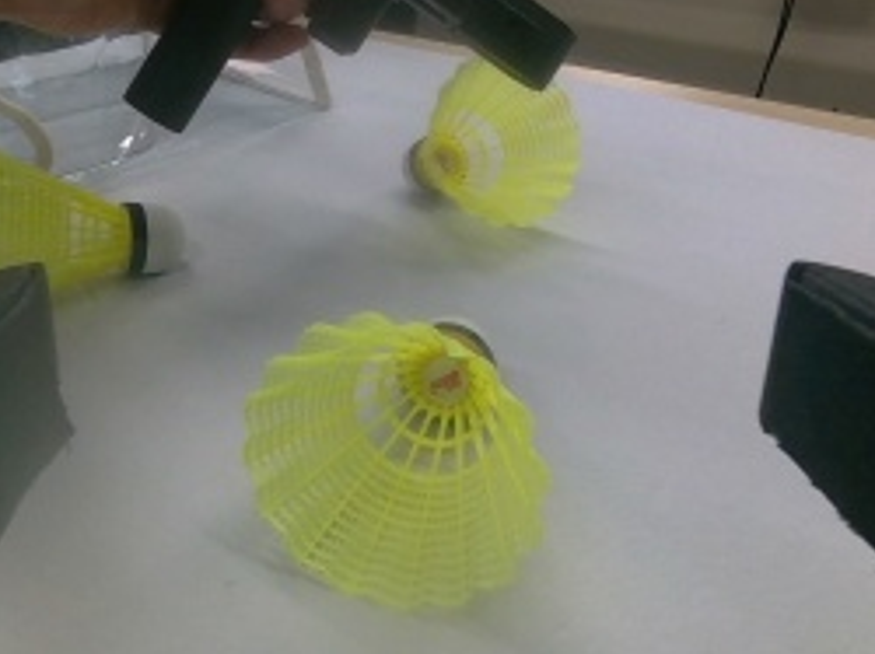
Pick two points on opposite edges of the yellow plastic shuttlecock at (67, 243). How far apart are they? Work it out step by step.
Real size ≈ 3.8 cm
Edge pixels: (58, 292), (78, 185)
Size in the image = sqrt((78 - 58)^2 + (292 - 185)^2) = 109 px
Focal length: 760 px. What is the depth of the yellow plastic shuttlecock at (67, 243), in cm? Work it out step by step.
Distance = focal length * real size / size in the image = 760 * 3.8 / 109 = 26.5 cm
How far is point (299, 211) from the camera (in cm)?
33.7
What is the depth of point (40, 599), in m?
0.17
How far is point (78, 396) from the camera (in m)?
0.23
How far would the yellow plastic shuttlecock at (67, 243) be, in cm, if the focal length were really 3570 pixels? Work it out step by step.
Distance = focal length * real size / size in the image = 3570 * 3.8 / 109 = 124.5 cm
